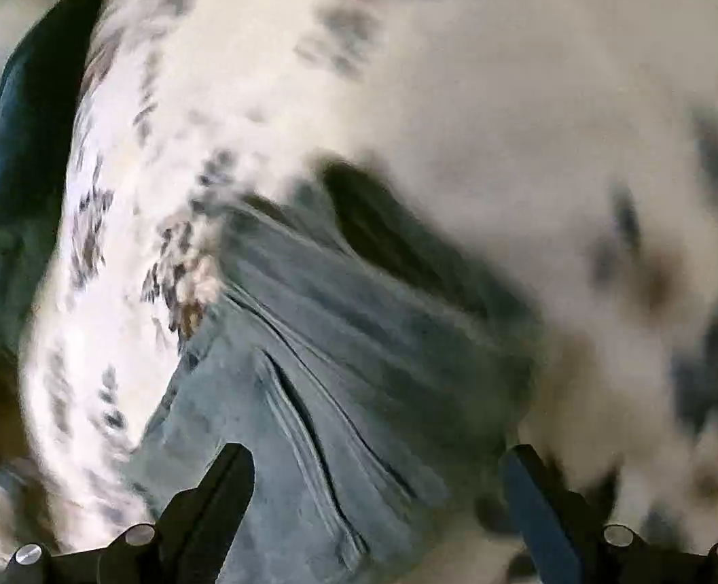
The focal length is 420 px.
- the surface at (150,47) depth (from camera): 53 cm
- farthest of the surface at (486,96) and the surface at (572,249): the surface at (486,96)
- depth at the surface at (555,236): 16 cm
- nearest pick (the surface at (361,22), the surface at (511,264)): the surface at (511,264)
- distance from camera to the surface at (684,151): 13 cm
- the surface at (486,96)–the surface at (361,22) distance: 12 cm
